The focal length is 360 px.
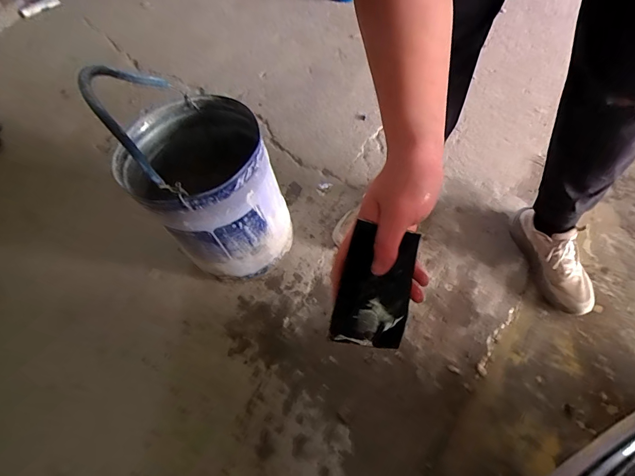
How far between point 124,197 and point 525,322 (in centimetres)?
133.7

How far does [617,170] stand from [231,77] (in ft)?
4.172

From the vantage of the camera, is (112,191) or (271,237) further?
(112,191)

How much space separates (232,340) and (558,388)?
729 millimetres

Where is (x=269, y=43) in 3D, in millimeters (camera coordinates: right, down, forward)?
(-186, -782, 1494)

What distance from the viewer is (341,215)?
994 millimetres

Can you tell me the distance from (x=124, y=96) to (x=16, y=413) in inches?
38.84

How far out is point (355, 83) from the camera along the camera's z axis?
125.4cm

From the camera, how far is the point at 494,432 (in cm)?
69.7

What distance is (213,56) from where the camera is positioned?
1.510 m

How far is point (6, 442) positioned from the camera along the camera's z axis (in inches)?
32.83

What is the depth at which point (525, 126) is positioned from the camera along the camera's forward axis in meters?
1.109

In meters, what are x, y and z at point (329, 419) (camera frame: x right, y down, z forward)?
(0.028, 0.379, 0.761)

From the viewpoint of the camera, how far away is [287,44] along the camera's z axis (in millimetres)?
1476

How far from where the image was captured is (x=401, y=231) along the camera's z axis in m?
0.308

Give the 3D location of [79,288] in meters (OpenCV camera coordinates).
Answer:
(-0.727, 0.157, 1.212)

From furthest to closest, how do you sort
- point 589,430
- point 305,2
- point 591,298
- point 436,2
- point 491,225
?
point 305,2
point 491,225
point 591,298
point 589,430
point 436,2

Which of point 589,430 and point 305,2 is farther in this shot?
point 305,2

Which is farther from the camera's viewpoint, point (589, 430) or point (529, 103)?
point (529, 103)

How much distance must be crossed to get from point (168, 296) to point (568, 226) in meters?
0.945

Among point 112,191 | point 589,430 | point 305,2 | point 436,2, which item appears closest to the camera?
point 436,2

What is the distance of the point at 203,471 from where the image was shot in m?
0.748

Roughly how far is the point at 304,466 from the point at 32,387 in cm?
61.7
